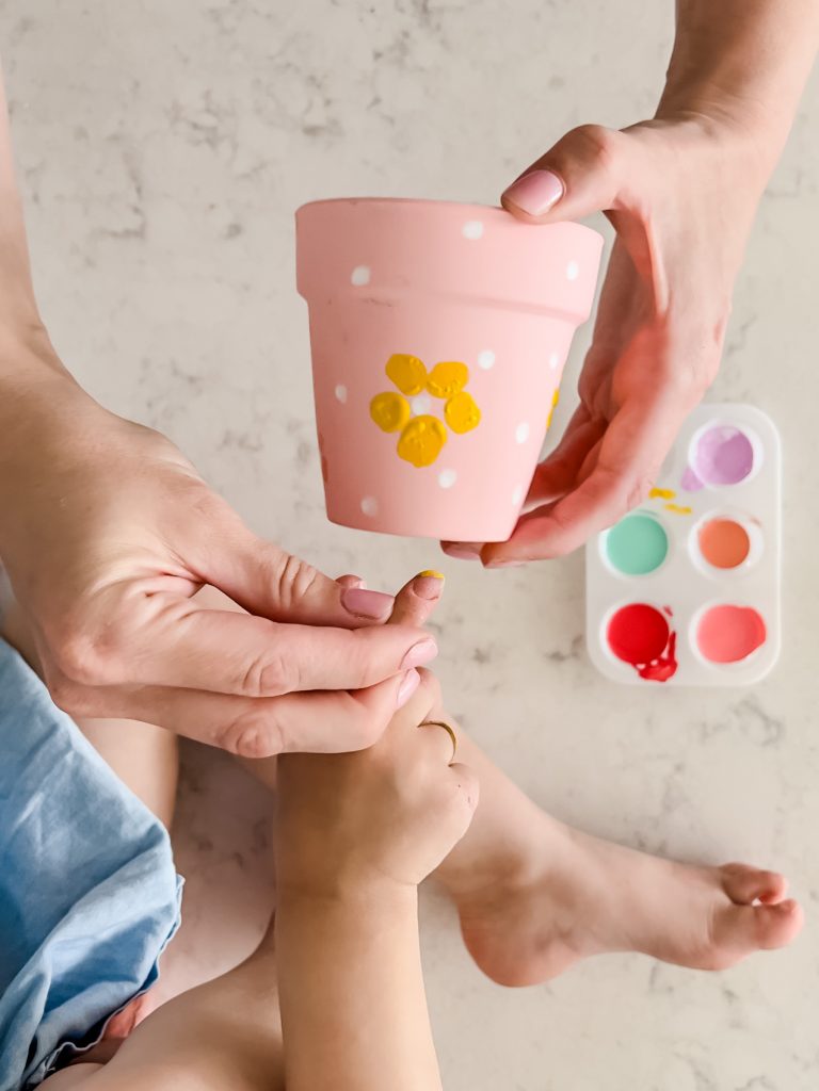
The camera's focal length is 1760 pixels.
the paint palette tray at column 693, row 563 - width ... 3.2 in
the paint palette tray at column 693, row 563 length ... 5.0 in
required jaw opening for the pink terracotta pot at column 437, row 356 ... 3.8 in
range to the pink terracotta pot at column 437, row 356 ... 20.1 in
